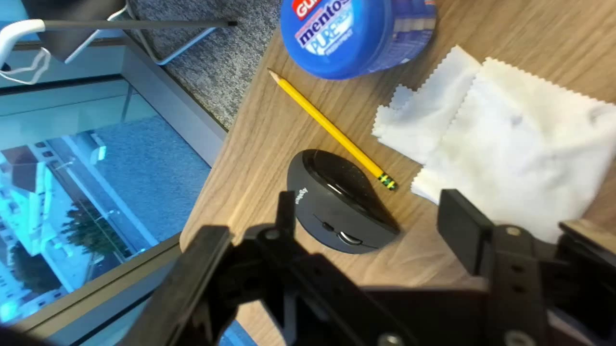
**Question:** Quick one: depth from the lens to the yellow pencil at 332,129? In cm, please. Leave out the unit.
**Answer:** 29.0

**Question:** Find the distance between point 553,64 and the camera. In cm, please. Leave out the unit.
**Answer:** 20.1

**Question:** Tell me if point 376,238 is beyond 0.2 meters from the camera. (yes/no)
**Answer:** Yes

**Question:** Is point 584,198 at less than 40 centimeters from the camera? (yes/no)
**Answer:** Yes

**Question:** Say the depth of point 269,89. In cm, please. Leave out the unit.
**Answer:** 31.6

